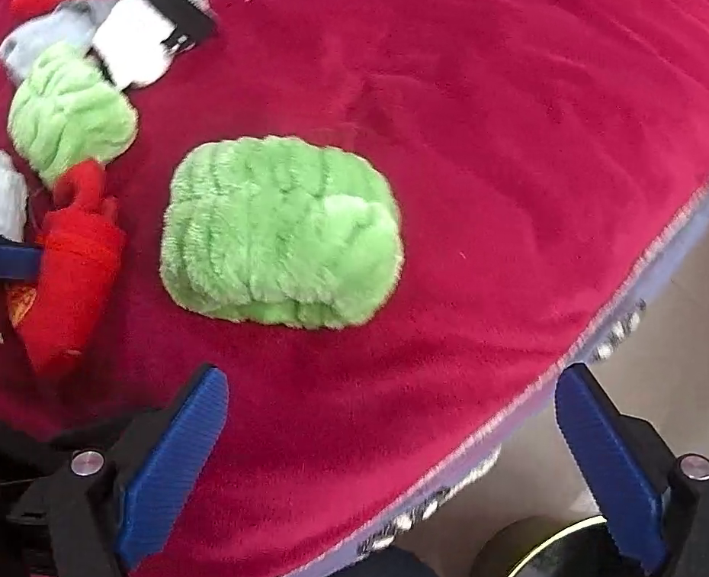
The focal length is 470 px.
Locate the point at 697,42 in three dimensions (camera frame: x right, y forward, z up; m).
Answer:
(0.242, 0.233, 0.171)

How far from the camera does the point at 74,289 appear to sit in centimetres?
16.2

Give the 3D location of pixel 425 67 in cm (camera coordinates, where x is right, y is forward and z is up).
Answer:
(3.6, 22.4, 11.5)

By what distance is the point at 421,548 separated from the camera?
0.575m

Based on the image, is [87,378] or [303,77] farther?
[303,77]

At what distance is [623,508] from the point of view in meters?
0.070

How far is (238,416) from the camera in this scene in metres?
0.168

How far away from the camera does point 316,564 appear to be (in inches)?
6.79

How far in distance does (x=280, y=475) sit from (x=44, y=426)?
0.355ft

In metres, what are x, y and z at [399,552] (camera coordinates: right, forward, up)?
(0.023, 0.245, -0.156)

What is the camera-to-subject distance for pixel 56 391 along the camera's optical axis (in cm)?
17.3

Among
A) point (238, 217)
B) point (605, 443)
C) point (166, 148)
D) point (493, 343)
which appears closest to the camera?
point (605, 443)

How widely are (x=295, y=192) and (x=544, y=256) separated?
11.7 centimetres

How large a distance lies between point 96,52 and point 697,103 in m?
0.368

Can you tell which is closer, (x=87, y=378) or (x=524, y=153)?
(x=87, y=378)

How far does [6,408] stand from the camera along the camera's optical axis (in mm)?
171

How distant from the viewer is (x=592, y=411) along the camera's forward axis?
3.54 inches

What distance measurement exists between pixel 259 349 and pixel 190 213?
59 mm

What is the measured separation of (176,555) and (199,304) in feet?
0.321

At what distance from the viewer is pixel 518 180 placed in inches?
7.91

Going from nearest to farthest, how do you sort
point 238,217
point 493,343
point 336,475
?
point 238,217 < point 336,475 < point 493,343

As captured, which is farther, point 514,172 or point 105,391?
point 514,172

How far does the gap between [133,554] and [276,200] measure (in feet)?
0.350
